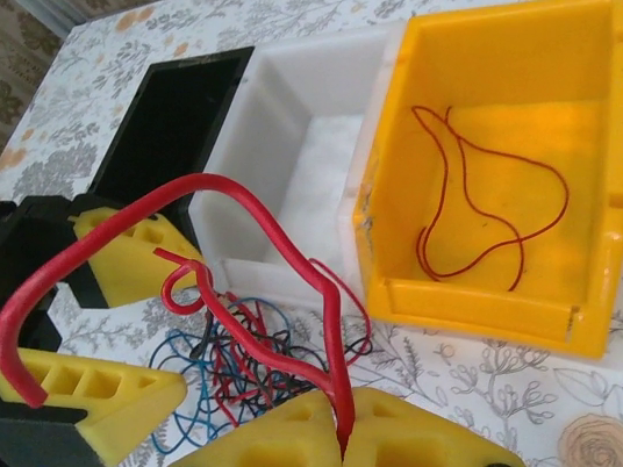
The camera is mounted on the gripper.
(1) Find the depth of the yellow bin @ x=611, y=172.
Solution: 7.2 inches.
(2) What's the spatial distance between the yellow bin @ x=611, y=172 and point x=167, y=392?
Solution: 7.9 inches.
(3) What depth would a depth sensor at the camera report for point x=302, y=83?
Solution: 14.3 inches.
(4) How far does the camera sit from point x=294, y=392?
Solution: 11.4 inches.
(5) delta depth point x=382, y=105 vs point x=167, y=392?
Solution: 3.4 inches.
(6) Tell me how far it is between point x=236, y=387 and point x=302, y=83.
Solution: 9.3 inches.
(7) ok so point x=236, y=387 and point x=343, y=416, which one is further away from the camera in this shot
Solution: Point x=236, y=387.
